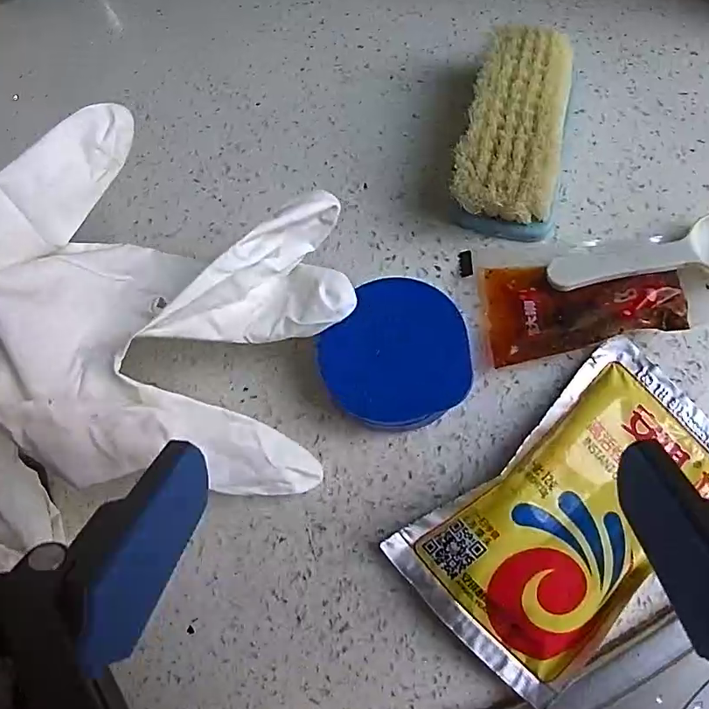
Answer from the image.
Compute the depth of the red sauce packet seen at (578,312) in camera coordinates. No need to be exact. 16 cm
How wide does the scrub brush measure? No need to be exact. 3 cm
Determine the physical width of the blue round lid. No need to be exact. 5 cm
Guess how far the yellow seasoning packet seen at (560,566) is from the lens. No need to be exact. 13 cm
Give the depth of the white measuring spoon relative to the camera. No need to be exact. 17 cm
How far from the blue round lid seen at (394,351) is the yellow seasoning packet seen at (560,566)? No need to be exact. 8 cm
